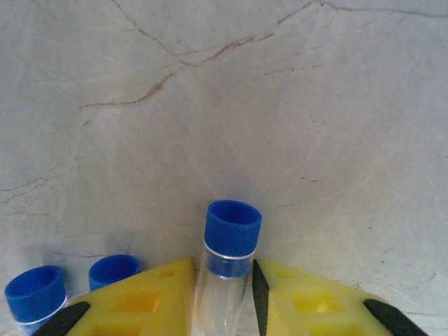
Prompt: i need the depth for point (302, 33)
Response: About 6.9cm.

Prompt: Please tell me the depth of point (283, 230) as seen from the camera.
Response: Approximately 8.6cm.

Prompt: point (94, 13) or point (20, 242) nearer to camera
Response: Point (94, 13) is closest.

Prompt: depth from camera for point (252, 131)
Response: 7.7cm or so.

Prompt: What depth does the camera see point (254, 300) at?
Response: Close to 9.4cm.

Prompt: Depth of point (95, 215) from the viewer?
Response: 8.9cm or so.

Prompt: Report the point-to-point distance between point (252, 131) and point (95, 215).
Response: About 5.7cm apart.

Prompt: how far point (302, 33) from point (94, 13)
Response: Around 5.3cm, point to point.

